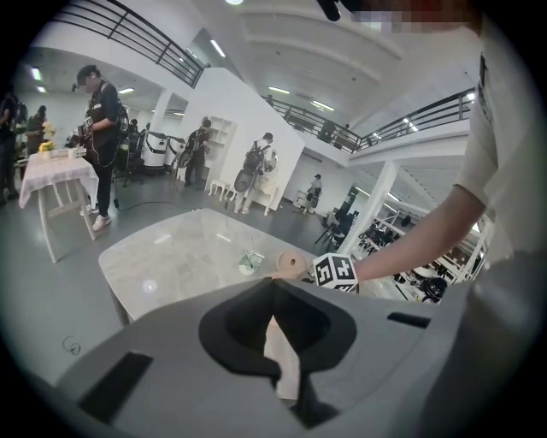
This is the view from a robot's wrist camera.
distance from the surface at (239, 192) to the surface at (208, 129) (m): 2.0
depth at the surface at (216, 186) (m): 3.1
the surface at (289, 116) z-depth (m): 4.2
